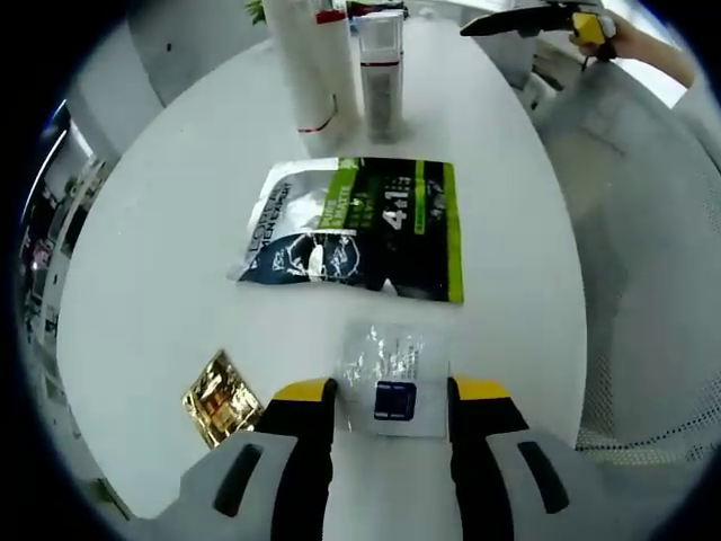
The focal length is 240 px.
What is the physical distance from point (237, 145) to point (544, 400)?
0.38 metres

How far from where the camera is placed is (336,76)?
146 mm

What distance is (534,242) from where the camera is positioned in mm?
154

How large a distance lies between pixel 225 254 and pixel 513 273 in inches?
8.39

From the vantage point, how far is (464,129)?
205 millimetres

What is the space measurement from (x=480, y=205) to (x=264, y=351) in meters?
0.18

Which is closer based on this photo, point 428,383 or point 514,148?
point 428,383

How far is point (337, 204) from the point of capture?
0.16 meters

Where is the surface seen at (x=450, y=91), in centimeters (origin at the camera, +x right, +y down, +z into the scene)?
(9.1, -25.4, 24.2)

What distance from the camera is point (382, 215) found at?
15.9 cm

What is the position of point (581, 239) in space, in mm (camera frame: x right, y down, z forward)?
(179, -35, 158)

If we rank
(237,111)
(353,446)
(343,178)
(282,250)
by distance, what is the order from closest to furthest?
(353,446)
(282,250)
(343,178)
(237,111)

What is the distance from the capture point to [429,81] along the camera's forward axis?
25.7 centimetres

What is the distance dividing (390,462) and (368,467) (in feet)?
0.04

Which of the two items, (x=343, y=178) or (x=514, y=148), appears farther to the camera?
(x=514, y=148)

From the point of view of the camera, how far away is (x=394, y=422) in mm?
115

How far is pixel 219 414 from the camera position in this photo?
0.372ft
